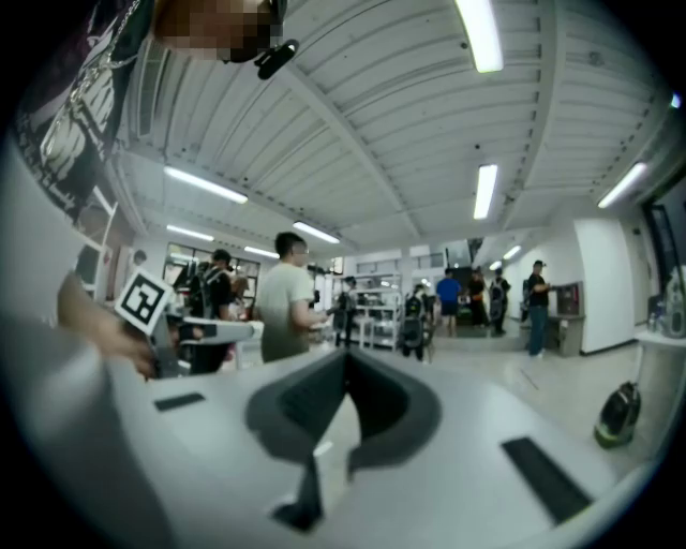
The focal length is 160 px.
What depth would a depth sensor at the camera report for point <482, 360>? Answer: Depth: 2.25 meters.
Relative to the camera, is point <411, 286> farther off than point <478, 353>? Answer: Yes
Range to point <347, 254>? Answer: About 5.20 meters.
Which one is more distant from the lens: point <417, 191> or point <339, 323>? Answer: Point <339, 323>, it's more distant.
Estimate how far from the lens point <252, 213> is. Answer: Roughly 3.17 meters.
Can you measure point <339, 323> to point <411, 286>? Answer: Close to 2.05 meters.
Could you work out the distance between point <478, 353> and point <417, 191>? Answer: About 3.52 meters.
